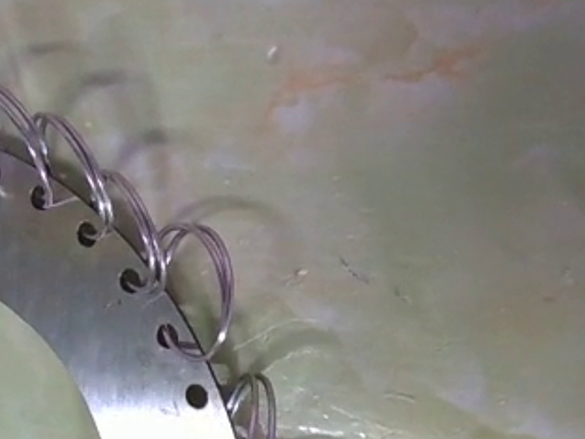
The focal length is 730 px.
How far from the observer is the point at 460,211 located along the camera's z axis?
0.11 m

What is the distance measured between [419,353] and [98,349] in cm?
6.0

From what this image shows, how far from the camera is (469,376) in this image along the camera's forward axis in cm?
11.3

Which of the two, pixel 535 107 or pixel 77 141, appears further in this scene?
pixel 77 141

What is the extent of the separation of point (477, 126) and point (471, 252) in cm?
1.9

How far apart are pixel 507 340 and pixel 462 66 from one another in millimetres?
42

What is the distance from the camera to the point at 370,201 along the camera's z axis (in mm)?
114

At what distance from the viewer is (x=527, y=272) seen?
0.353 feet

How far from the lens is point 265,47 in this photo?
117 millimetres

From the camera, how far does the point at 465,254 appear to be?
0.362 feet

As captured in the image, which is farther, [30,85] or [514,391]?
[30,85]

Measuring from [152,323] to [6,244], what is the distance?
0.111ft

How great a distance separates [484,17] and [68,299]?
3.49 inches

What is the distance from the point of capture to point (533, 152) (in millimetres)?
105

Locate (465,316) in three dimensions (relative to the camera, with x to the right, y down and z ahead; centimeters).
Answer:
(2.7, 1.5, 11.2)

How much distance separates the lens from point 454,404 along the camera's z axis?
0.11 m

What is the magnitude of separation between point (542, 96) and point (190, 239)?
2.44 inches

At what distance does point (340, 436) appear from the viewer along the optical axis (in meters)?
0.12

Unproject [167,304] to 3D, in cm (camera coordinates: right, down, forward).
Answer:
(-2.2, 1.5, 12.9)

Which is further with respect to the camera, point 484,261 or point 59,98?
point 59,98

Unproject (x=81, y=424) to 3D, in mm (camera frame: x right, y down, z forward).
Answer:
(-40, 39, 141)
